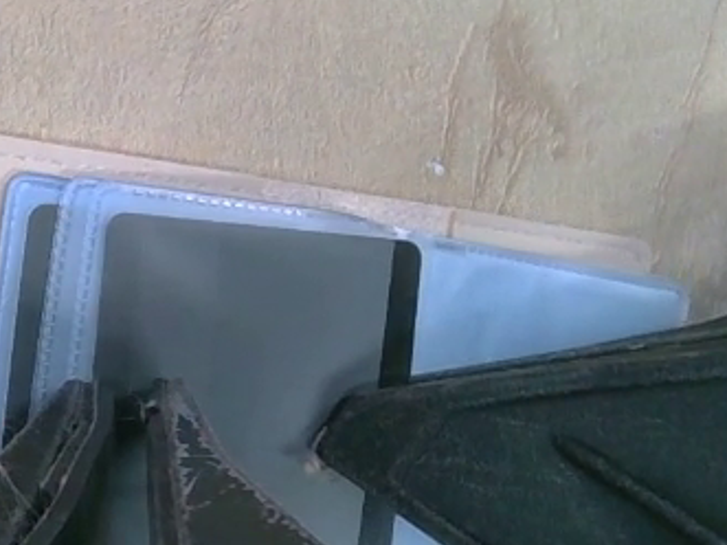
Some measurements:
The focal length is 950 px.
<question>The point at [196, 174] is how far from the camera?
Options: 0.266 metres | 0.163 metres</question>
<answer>0.163 metres</answer>
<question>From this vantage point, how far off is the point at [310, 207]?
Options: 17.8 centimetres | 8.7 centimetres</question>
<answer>17.8 centimetres</answer>
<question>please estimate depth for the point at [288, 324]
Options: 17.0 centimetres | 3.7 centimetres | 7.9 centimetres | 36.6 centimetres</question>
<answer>17.0 centimetres</answer>
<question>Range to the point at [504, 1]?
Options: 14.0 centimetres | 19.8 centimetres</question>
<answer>19.8 centimetres</answer>
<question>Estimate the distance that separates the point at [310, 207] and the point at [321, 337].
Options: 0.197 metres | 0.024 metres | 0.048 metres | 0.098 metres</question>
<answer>0.024 metres</answer>
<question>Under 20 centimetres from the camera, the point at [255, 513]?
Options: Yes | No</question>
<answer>Yes</answer>
